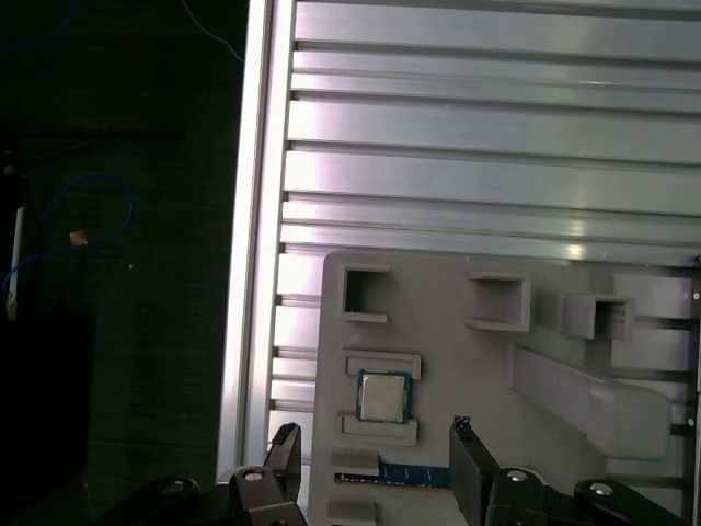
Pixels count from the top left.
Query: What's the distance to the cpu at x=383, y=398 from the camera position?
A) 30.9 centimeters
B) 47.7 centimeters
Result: A)
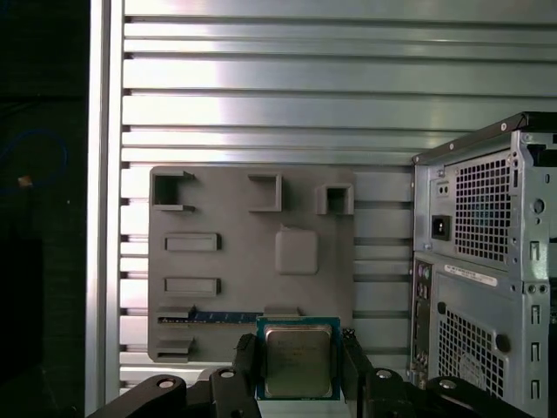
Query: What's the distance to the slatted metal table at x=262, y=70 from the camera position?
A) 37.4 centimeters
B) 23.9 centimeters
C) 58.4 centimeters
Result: A)
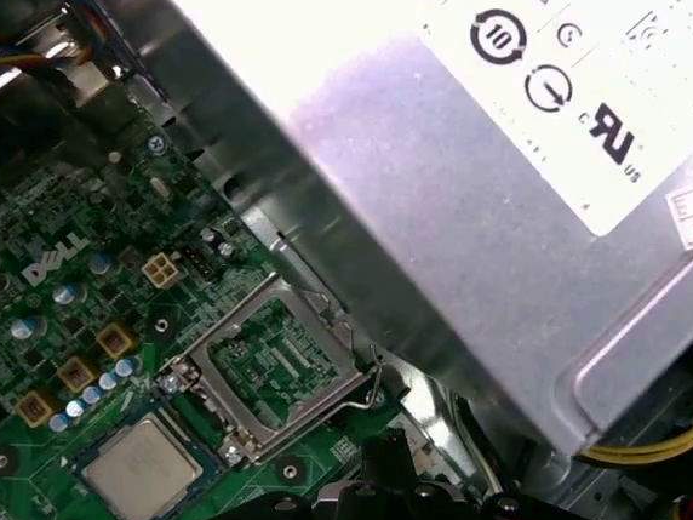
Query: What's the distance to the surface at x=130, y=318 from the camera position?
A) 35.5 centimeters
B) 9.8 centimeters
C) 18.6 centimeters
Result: C)
